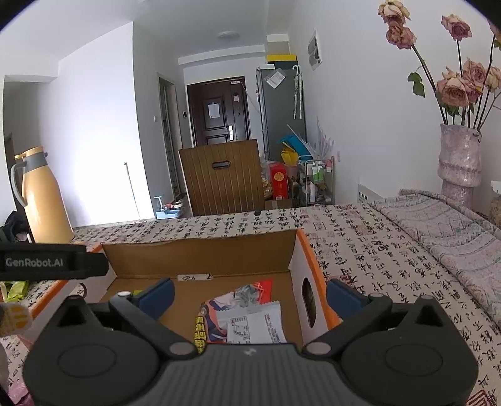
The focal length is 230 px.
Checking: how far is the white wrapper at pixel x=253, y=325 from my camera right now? approx. 0.20 m
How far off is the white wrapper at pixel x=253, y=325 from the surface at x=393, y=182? approx. 1.07 m
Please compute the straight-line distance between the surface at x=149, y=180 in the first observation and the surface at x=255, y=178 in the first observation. approx. 1.99 m
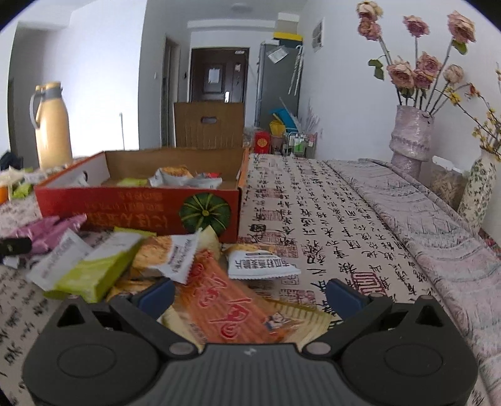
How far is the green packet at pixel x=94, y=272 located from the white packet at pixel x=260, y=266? approx. 0.14 m
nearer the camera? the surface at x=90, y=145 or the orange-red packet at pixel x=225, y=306 the orange-red packet at pixel x=225, y=306
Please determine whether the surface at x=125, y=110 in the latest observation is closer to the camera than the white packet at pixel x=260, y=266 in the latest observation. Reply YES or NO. NO
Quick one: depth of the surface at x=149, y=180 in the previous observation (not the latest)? approx. 2.64 m
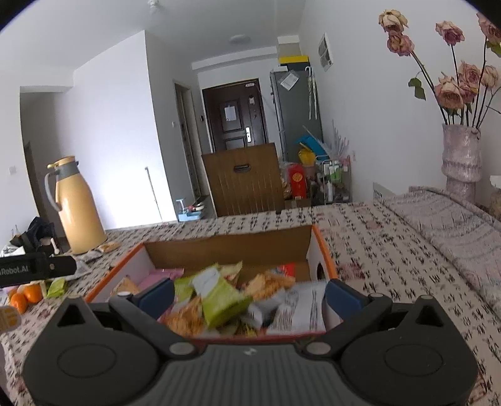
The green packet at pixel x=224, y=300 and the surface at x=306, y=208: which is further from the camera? the surface at x=306, y=208
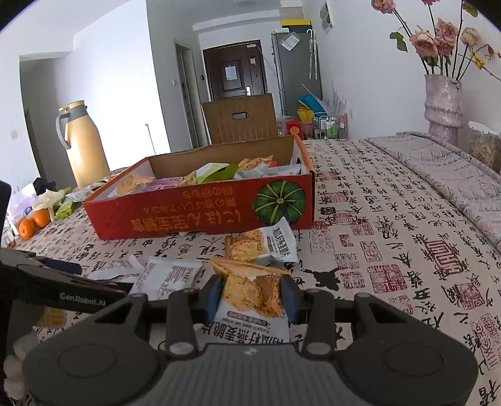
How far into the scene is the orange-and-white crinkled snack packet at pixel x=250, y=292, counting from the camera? approx. 0.13 m
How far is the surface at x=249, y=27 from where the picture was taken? approx. 3.32 m
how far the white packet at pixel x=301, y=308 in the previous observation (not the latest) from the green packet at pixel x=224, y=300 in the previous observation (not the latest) approx. 0.08 m
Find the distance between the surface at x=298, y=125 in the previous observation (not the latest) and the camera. approx. 2.75 m
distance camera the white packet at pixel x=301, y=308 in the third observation approx. 0.24 m
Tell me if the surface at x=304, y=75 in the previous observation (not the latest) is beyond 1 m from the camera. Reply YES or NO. YES
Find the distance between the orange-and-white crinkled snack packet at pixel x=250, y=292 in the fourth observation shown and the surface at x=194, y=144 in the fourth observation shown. approx. 3.83 m
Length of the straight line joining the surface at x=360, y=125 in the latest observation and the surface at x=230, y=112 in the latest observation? approx. 1.00 m
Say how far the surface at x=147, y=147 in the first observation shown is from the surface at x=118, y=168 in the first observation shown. approx. 0.45 m
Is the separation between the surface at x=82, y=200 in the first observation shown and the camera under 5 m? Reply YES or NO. YES
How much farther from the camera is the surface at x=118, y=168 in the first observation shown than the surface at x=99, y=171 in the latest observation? 1.81 m
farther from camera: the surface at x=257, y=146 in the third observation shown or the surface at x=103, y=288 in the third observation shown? the surface at x=257, y=146 in the third observation shown
